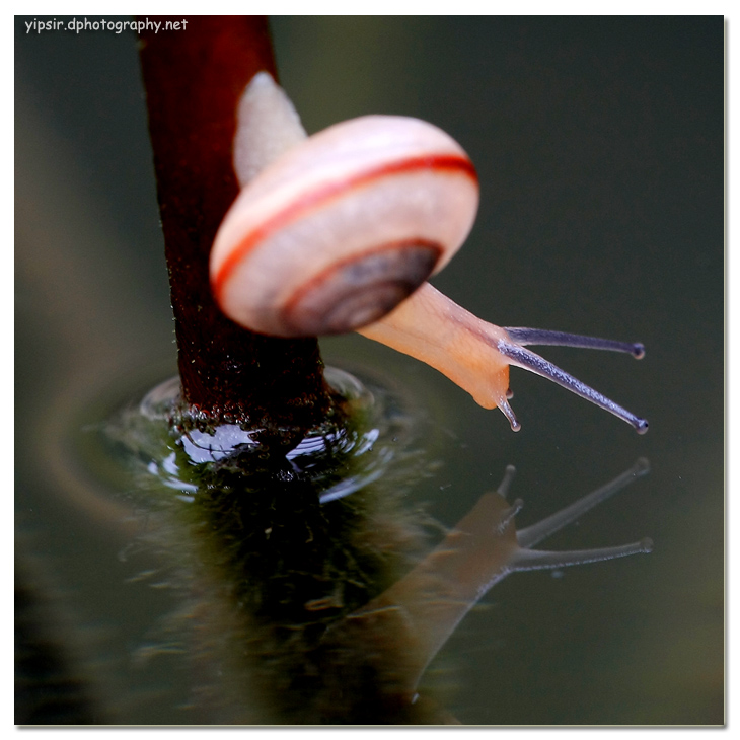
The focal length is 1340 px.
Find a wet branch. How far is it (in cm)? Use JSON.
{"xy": [198, 211], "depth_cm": 7.4}
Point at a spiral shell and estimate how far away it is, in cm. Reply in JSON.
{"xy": [343, 227], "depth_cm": 6.6}
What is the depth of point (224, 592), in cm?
7.4
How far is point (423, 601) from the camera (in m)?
0.073
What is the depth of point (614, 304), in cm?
9.7
